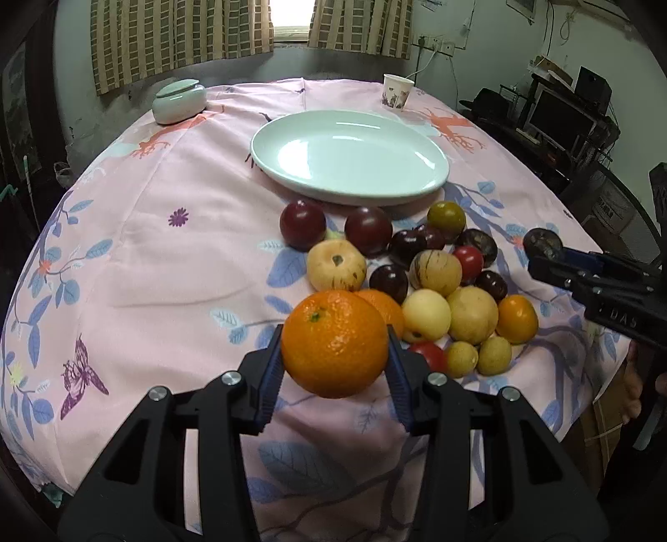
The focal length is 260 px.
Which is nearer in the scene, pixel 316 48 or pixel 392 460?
pixel 392 460

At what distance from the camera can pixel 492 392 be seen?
0.398 ft

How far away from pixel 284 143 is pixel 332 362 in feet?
1.065

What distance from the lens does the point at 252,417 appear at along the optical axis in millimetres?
65

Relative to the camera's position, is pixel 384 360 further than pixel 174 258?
No

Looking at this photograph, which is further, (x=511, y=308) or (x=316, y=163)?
(x=316, y=163)

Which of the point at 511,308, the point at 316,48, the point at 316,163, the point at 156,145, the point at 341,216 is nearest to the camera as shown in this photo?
the point at 511,308

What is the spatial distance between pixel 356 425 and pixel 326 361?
0.066 meters

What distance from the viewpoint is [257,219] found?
0.791ft

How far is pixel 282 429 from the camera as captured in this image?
0.120 meters

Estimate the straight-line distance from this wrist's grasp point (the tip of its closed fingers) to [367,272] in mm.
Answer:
84

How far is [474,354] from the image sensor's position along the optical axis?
0.146 meters

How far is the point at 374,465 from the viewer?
0.104 meters

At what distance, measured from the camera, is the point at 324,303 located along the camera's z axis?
101mm

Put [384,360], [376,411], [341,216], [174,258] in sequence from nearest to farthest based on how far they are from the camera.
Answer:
1. [384,360]
2. [376,411]
3. [174,258]
4. [341,216]

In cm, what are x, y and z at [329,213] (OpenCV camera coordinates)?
(-0.4, -5.1, 25.3)

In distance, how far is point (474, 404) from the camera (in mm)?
67

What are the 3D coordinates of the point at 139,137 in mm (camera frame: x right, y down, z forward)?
(-425, -278, 387)

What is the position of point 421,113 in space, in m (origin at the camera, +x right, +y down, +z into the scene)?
(0.206, -0.356, 0.504)

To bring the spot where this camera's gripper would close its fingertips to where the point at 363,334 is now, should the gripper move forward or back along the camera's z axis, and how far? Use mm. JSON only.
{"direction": "back", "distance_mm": 37}

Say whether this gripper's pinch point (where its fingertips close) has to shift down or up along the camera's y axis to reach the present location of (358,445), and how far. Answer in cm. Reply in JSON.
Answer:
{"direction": "down", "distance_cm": 6.2}

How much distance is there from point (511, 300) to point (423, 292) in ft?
0.278

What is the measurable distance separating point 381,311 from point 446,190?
235mm

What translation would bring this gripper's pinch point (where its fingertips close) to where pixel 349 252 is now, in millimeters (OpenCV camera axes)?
(12, -43, 57)

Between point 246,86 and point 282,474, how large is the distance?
83.1 cm

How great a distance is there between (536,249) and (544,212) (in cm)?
25.2

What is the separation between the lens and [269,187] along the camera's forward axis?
0.886 feet
